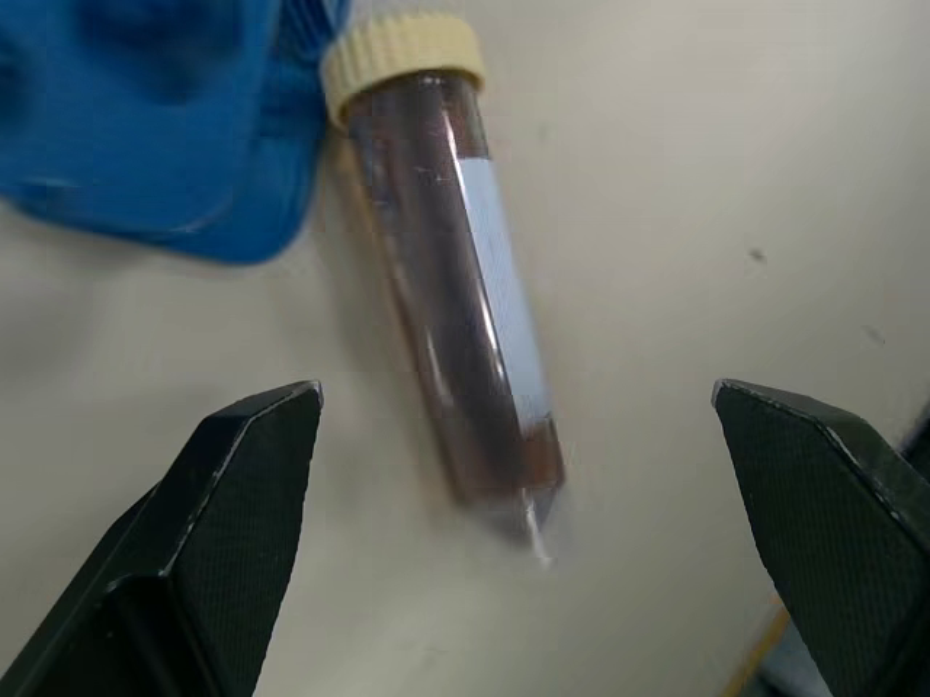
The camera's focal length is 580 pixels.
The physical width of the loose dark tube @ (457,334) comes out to 28 millimetres.
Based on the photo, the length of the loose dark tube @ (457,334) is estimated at 116 millimetres.
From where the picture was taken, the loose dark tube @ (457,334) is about 127 millimetres away.
